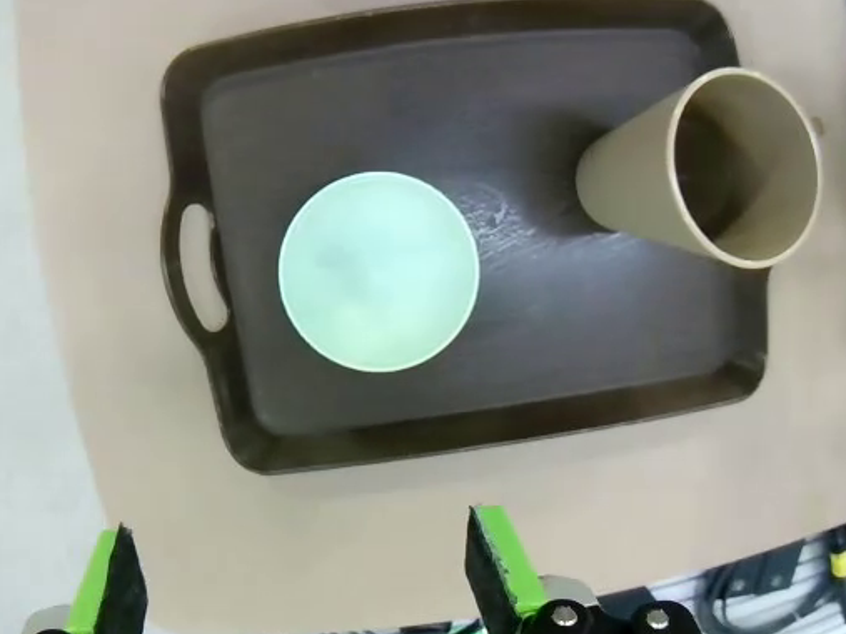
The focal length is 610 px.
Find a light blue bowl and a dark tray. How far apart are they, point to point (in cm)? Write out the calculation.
Light blue bowl: pixel (381, 256), depth ≈ 37.6 cm
Dark tray: pixel (599, 327), depth ≈ 39.3 cm
Difference in the image plane ≈ 15.8 cm
Depth difference = 39.3 − 37.6 = 1.7 cm
Distance = √(difference in the image plane² + depth difference²) = √(15.8² + 1.7²) = 15.9 cm
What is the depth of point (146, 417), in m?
0.430
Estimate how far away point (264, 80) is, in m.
0.374
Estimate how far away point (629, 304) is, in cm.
38.8
